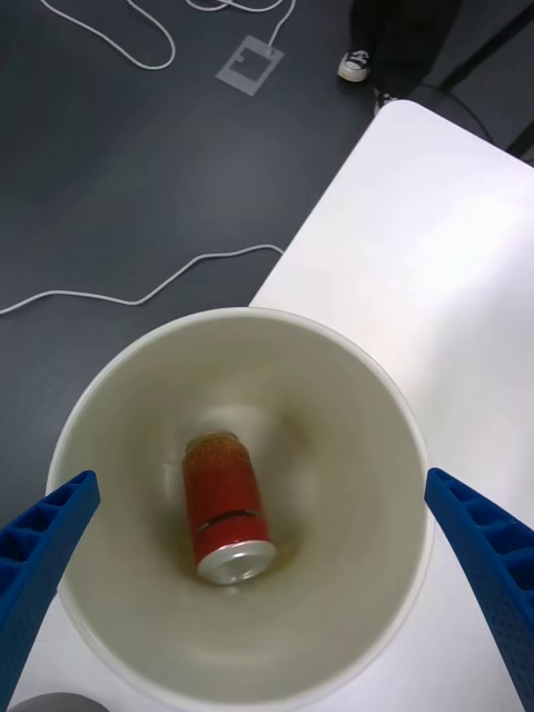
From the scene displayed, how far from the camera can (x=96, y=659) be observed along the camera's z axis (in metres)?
0.406

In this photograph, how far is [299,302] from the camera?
52.7 cm

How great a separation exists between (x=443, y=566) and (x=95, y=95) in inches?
64.59

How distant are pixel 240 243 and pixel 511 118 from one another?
106.7 cm

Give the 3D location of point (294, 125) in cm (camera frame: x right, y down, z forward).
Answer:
(9.6, -77.7, 144.7)

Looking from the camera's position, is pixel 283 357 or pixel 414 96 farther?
pixel 414 96

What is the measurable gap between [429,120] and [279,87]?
1059 millimetres

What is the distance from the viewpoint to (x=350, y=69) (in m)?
1.463

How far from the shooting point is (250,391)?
395mm

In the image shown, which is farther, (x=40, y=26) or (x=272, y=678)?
(x=40, y=26)

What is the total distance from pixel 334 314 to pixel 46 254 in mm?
1098

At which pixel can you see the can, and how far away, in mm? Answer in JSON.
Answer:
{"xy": [229, 510], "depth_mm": 306}

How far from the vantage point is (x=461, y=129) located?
616mm

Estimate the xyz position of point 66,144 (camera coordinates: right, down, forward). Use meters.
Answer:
(-0.636, -0.684, 1.383)

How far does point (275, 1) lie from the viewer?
1554 millimetres

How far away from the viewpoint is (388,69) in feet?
4.721

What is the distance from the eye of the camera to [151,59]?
1.470 metres
